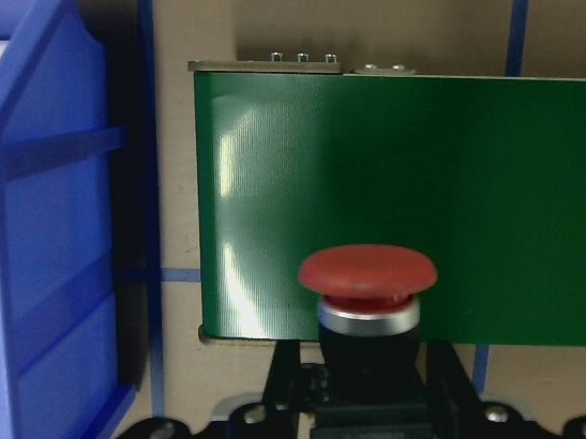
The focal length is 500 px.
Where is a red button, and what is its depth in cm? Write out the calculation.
Pixel: (391, 273)
Endpoints: (301, 268), (436, 276)
Apparent span = √((436 - 301)² + (276 - 268)²) = 135 px
Real span ≈ 4.1 cm
Depth = focal length · real span / apparent span = 500 · 4.1 / 135 = 15.2 cm
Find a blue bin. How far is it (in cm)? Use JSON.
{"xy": [54, 392], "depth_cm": 27.6}
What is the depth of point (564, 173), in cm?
27.0
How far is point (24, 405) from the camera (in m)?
0.25
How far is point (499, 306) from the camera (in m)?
0.28
